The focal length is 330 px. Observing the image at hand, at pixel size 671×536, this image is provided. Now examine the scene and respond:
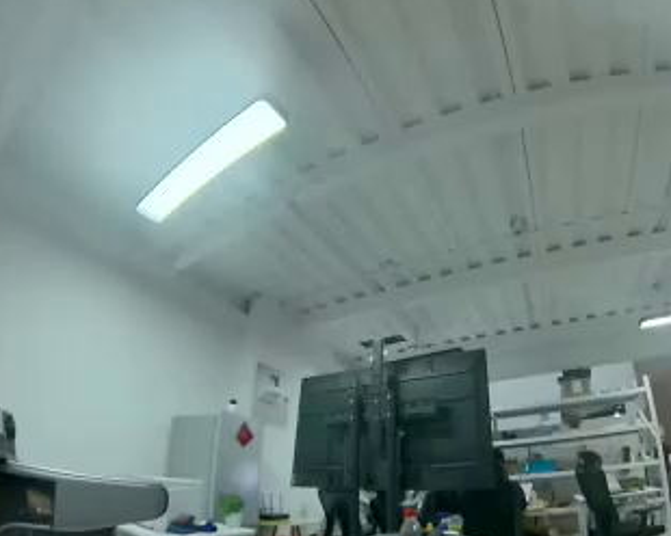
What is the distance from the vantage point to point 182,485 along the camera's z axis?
1584 mm

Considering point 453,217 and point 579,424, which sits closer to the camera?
point 453,217

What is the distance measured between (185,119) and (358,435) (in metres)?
2.26

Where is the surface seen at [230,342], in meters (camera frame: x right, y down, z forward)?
(-1.128, 0.742, 3.488)

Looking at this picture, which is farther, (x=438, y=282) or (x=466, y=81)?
(x=438, y=282)

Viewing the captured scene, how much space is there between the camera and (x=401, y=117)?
6.783 ft

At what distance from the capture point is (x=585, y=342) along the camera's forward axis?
12.168 ft

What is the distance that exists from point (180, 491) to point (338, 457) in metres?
0.93

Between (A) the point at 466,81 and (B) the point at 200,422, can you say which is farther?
(B) the point at 200,422

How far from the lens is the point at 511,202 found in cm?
240.2

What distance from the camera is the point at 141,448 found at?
2.37 metres

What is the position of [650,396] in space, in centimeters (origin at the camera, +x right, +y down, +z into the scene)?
(355.4, 127.0, 240.8)

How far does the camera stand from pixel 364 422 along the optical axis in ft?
5.43

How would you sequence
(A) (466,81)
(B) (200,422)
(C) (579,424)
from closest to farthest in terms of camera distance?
(A) (466,81) → (B) (200,422) → (C) (579,424)

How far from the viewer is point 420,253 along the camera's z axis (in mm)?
3076

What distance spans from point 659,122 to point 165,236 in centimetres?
401.4

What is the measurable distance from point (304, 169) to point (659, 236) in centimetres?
313.0

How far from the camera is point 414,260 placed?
316.5 cm

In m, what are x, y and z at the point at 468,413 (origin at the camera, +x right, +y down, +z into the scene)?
(0.647, 0.715, 1.416)

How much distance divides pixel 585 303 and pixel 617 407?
4.927 ft

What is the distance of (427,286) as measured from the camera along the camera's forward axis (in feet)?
10.98

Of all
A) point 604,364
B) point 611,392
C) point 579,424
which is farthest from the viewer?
point 604,364

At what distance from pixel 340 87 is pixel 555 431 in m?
4.50
